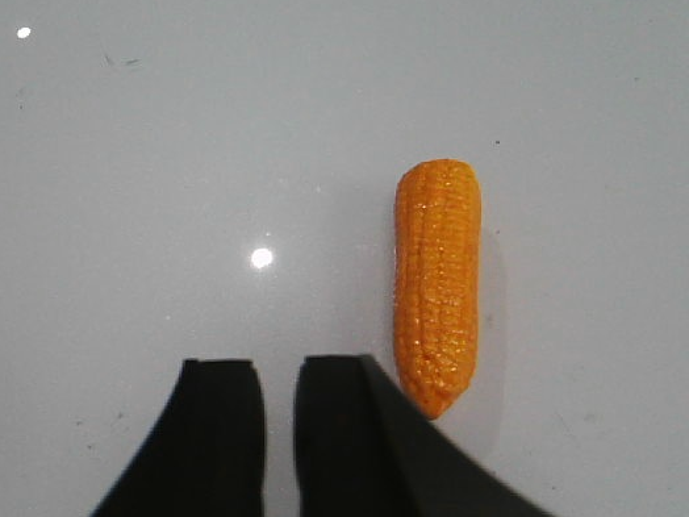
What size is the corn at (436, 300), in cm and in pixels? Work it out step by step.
Physical span: about 13.1 cm
Endpoints: (435, 417), (438, 159)
Span in pixels = sqrt((438 - 435)^2 + (417 - 159)^2) = 258 px
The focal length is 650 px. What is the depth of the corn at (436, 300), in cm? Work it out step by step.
Depth = focal length * physical span / span in pixels = 650 * 13.1 / 258 = 33.0 cm
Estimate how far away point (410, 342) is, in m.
0.299
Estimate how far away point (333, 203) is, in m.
0.392
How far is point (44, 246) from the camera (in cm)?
41.6
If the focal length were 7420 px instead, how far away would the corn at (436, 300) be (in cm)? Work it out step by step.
Depth = focal length * physical span / span in pixels = 7420 * 13.1 / 258 = 376.8 cm
